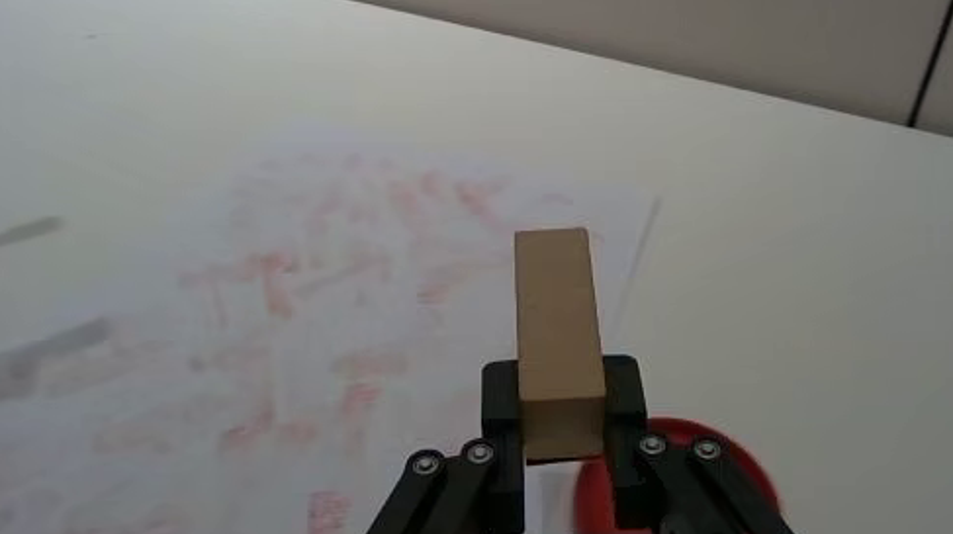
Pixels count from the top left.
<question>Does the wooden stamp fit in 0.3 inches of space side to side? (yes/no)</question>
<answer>No</answer>
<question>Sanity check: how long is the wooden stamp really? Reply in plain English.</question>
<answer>Along its longest axis, the wooden stamp measures 2.0 inches.</answer>
